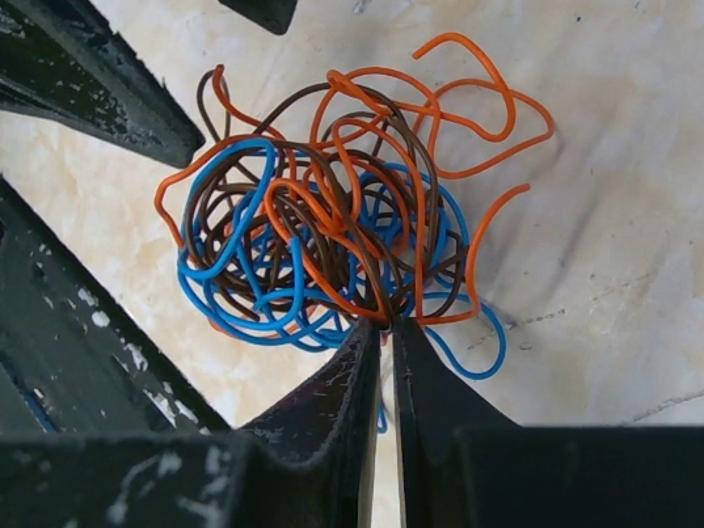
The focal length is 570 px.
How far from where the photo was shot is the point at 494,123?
0.580 ft

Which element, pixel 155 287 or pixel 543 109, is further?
pixel 155 287

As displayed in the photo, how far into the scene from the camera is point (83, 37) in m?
0.097

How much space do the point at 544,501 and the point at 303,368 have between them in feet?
0.603

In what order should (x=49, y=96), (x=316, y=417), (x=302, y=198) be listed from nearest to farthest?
(x=316, y=417) → (x=49, y=96) → (x=302, y=198)

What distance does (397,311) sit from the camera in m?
0.148

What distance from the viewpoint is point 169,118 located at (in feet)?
0.364

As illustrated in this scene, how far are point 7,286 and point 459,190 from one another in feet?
0.857

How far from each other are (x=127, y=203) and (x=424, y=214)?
17.8 centimetres

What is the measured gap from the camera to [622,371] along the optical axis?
0.150 m

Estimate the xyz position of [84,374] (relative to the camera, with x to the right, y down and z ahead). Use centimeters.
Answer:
(-12.4, 5.1, 27.7)

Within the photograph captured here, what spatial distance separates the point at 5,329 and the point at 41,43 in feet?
0.853

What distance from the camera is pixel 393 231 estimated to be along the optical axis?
158 mm

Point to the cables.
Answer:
(332, 240)

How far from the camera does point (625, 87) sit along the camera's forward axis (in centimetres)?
15.5

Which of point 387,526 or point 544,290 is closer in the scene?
point 544,290

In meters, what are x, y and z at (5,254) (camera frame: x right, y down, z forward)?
(-0.187, -0.005, 0.325)

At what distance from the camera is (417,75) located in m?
0.194
